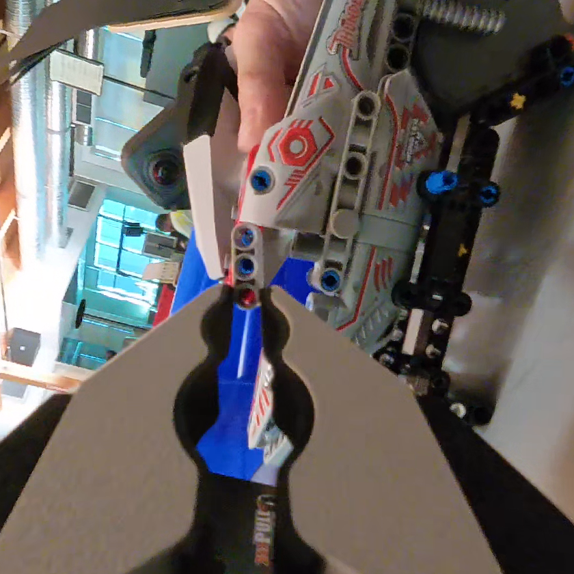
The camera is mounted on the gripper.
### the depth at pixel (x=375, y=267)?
16.0 centimetres

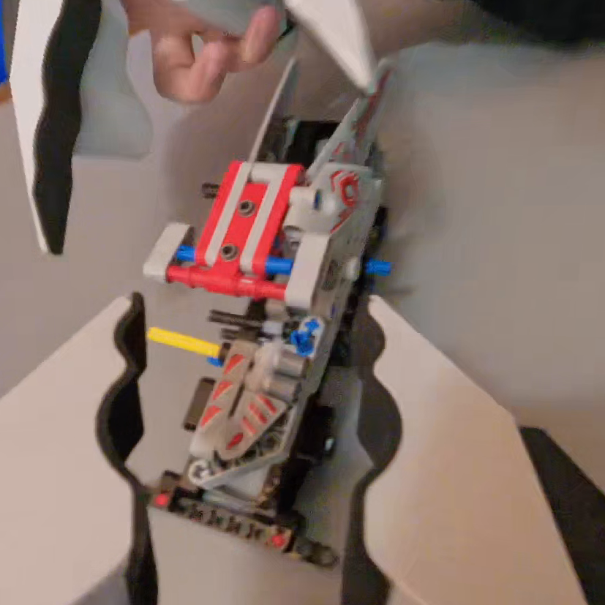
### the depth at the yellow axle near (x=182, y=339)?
20.2 centimetres

